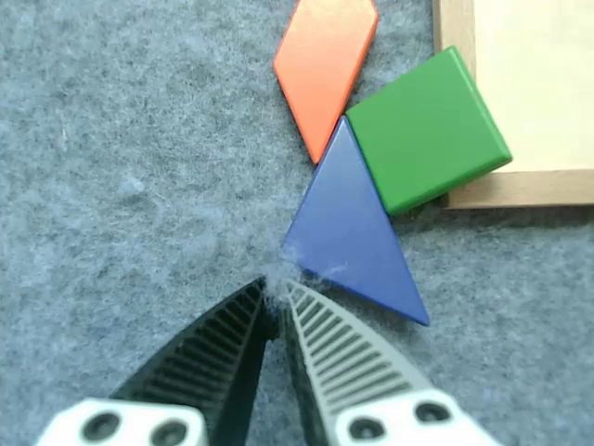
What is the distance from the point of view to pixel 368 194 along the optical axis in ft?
0.397

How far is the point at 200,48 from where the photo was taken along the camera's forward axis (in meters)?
0.137

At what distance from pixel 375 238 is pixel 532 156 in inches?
2.11

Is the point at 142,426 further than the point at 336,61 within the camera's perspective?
No

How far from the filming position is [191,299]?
13.4 centimetres

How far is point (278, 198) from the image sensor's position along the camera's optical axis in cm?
13.4

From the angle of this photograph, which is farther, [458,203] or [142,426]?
[458,203]

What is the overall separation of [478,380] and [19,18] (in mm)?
192

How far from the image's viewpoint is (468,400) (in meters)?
0.126

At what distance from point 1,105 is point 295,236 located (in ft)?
0.371

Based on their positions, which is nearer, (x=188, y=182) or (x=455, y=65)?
(x=455, y=65)

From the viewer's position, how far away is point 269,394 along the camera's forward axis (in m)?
0.130

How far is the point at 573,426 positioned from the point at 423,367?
46 millimetres

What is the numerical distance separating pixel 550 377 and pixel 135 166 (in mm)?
144

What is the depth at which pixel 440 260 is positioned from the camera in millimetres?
129

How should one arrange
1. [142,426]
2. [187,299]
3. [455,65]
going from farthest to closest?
[187,299], [455,65], [142,426]

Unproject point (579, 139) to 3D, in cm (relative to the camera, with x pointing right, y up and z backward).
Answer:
(8.4, 2.5, -12.5)

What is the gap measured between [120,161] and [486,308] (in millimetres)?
125

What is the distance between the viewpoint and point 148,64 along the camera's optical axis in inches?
5.45

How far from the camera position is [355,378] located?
8.4 centimetres

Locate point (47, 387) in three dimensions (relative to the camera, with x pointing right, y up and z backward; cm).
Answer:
(-8.0, -5.3, -13.6)

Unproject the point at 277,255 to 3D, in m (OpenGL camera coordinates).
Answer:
(-0.006, -0.010, -0.130)

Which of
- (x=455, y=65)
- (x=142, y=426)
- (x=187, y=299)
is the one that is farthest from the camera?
(x=187, y=299)
